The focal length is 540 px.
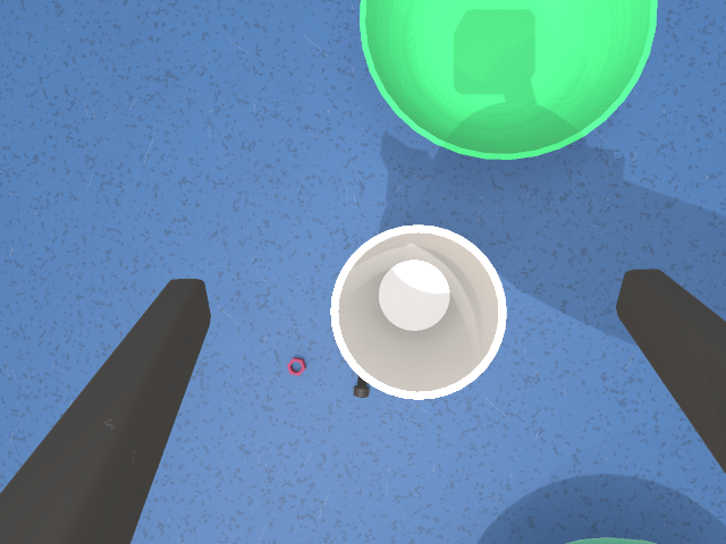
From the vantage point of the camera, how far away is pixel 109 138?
33.3 centimetres

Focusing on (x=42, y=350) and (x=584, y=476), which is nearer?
(x=584, y=476)

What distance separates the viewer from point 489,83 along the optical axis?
310 millimetres

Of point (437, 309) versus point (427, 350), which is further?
point (437, 309)

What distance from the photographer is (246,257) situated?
0.328 meters

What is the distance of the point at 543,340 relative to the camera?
12.36 inches

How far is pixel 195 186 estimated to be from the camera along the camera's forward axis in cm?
32.9

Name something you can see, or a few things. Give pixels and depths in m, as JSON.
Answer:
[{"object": "nut", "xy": [296, 372], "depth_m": 0.323}, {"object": "cup", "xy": [419, 312], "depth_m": 0.316}, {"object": "bolt", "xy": [361, 389], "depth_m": 0.314}, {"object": "bowl", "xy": [506, 68], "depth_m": 0.309}]

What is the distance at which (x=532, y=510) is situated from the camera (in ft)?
1.038

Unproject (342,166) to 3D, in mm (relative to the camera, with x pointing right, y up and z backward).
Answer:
(-13, 63, -322)

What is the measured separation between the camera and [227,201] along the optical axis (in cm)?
32.8

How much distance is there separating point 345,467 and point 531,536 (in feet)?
0.382

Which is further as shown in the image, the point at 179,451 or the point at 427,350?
the point at 179,451

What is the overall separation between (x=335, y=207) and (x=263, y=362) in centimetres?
10.3

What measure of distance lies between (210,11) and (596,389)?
1.054ft

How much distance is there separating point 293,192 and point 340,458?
16.3 centimetres

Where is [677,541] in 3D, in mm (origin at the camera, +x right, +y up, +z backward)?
(182, -155, -310)

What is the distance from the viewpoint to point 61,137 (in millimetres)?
336
